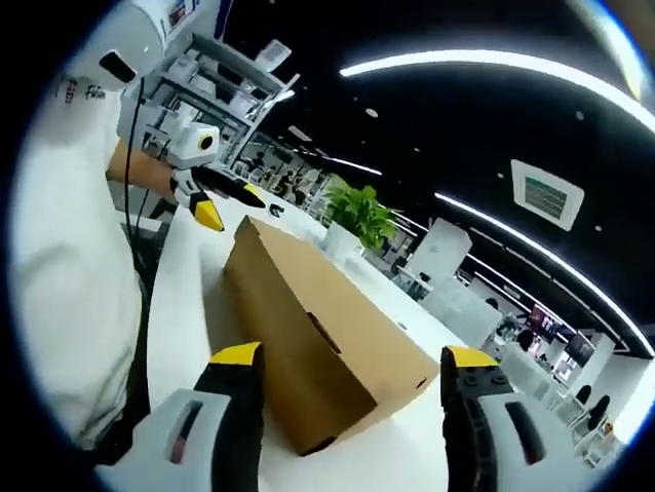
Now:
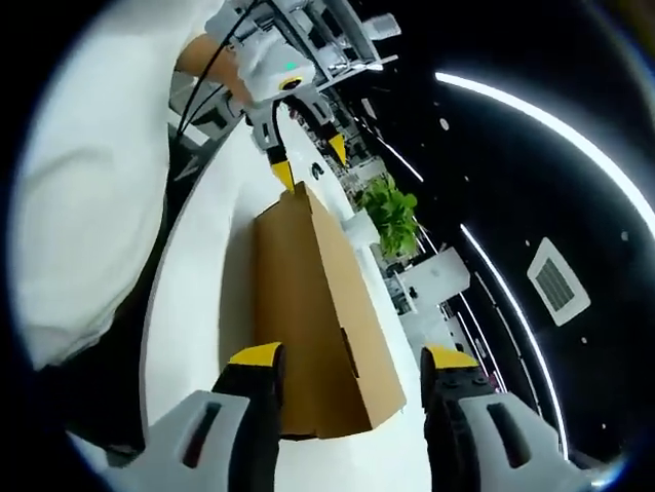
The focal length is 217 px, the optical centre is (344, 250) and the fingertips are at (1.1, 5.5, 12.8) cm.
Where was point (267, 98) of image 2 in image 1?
[190, 157]
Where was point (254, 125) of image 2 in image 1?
[178, 185]
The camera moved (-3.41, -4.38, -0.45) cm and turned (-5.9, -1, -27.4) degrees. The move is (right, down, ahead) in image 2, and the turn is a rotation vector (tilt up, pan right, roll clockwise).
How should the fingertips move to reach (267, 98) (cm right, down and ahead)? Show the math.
In image 1: (190, 157)
Lens distortion: too large to triangulate
Depth ≈ 18.4 cm
Right of the camera ≈ -8.6 cm
Down from the camera ≈ -16.9 cm
Offset = (right, down, depth) - fingertips = (-8.6, -16.9, 18.4) - (1.1, 5.5, 12.8) = (-9.7, -22.4, 5.6) cm
Between the fingers? no
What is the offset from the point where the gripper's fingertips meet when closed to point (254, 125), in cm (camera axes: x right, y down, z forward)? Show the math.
In image 1: (178, 185)
Lens distortion: too large to triangulate
Depth ≈ 21.3 cm
Right of the camera ≈ -11.0 cm
Down from the camera ≈ -15.1 cm
Offset = (right, down, depth) - fingertips = (-11.0, -15.1, 21.3) - (1.1, 5.5, 12.8) = (-12.1, -20.6, 8.5) cm
Between the fingers? no
